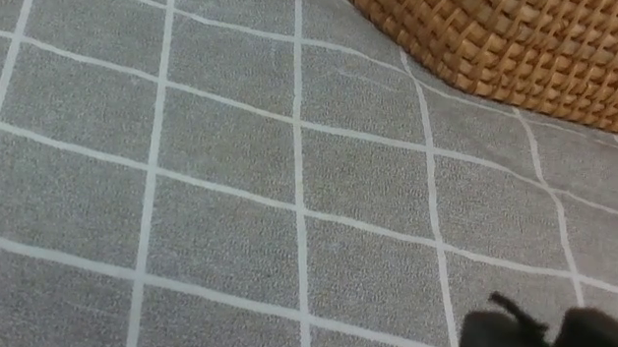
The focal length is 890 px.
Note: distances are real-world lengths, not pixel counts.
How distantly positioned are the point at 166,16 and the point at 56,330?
0.143 metres

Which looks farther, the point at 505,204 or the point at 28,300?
the point at 505,204

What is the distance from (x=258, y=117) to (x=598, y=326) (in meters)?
0.202

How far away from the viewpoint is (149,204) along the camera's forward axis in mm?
256

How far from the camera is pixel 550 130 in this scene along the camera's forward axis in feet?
1.241

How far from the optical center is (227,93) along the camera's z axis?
306 millimetres

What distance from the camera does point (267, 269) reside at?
0.853 feet

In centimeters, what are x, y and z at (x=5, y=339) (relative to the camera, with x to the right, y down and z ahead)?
(-7.3, 4.0, 20.8)

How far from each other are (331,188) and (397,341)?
0.187 feet

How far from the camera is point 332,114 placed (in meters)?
0.323

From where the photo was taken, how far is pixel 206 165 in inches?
10.92

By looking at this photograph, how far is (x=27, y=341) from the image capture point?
0.689 feet

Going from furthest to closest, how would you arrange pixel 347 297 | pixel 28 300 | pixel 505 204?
pixel 505 204
pixel 347 297
pixel 28 300

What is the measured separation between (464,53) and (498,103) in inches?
1.33

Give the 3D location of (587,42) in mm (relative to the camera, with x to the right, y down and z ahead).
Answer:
(102, -48, 344)

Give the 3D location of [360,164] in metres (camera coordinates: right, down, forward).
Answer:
(0.018, -0.003, 0.312)

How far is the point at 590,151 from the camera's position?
38.2 cm

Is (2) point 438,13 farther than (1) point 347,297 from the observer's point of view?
Yes

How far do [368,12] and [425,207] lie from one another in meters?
0.102

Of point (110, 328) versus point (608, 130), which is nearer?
point (110, 328)

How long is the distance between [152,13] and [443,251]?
13.1cm

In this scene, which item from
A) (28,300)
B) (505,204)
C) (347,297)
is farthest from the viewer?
(505,204)

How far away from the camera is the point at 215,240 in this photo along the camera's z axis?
0.848ft
